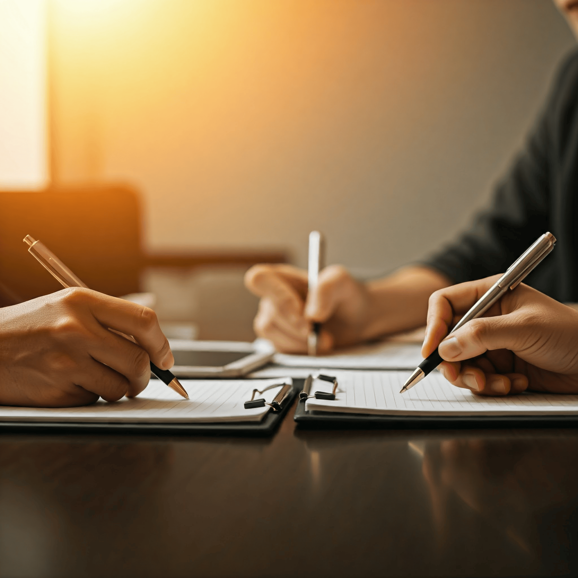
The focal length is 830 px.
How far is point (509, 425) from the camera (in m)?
0.518
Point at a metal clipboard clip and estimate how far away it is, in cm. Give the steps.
Location: (275, 399)
Opposite edges: (244, 406), (292, 388)
Apparent span = √((292 − 244)² + (406 − 388)²) = 51 px
Actual span ≈ 3.4 cm
Distance from the camera = focal length × actual span / apparent span = 830 × 3.4 / 51 = 55.3 cm
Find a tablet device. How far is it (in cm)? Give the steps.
Location: (216, 358)
Opposite edges: (174, 358), (271, 358)
Apparent span = 271 − 174 = 97 px
Actual span ≈ 8.7 cm
Distance from the camera = focal length × actual span / apparent span = 830 × 8.7 / 97 = 74.4 cm
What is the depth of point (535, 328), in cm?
55.4
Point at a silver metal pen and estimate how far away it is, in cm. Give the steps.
Location: (490, 299)
Opposite edges: (399, 392), (553, 235)
Apparent span = √((553 − 399)² + (392 − 235)²) = 220 px
Actual span ≈ 15.0 cm
Distance from the camera = focal length × actual span / apparent span = 830 × 15.0 / 220 = 56.6 cm
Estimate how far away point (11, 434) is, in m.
0.505
